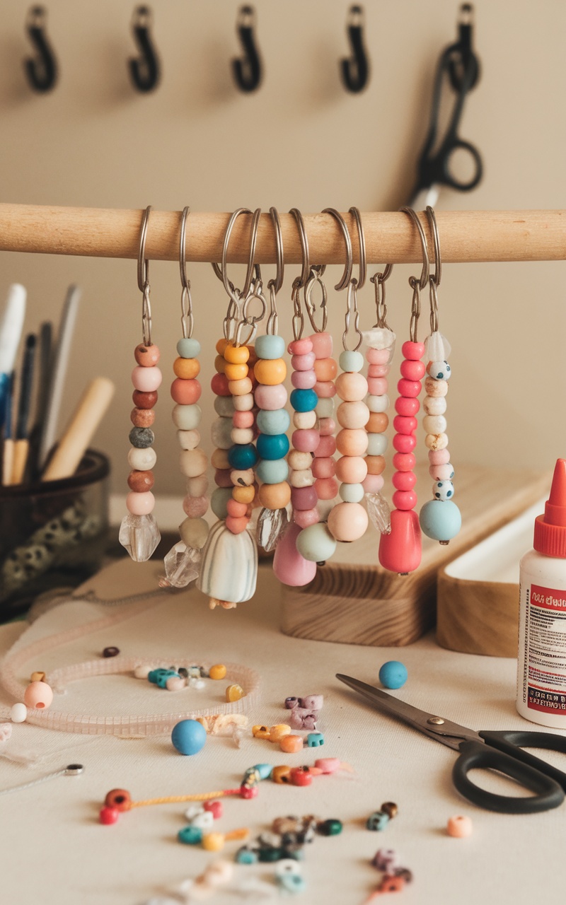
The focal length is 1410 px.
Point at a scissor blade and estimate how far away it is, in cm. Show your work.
Pixel: (412, 714)
Edge pixels: (336, 676), (481, 739)
Apparent size = sqrt((481 - 336)^2 + (739 - 676)^2) = 158 px
Physical size ≈ 6.0 cm
Distance = focal length * physical size / apparent size = 1410 * 6.0 / 158 = 53.5 cm
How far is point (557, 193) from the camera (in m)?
0.792
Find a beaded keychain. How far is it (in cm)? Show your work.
Pixel: (189, 441)
Edge pixels: (187, 207), (187, 582)
Apparent size = 582 - 207 = 375 px
Physical size ≈ 13.9 cm
Distance = focal length * physical size / apparent size = 1410 * 13.9 / 375 = 52.3 cm
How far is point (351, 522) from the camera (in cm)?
50.7
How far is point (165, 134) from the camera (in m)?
0.844
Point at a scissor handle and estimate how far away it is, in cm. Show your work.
Pixel: (509, 769)
Edge pixels: (459, 756), (563, 797)
Apparent size = sqrt((563 - 459)^2 + (797 - 756)^2) = 112 px
Physical size ≈ 3.9 cm
Distance = focal length * physical size / apparent size = 1410 * 3.9 / 112 = 49.1 cm
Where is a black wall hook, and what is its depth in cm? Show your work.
Pixel: (42, 52)
Edge pixels: (35, 6), (44, 91)
Apparent size = sqrt((44 - 35)^2 + (91 - 6)^2) = 85 px
Physical size ≈ 5.2 cm
Distance = focal length * physical size / apparent size = 1410 * 5.2 / 85 = 86.3 cm
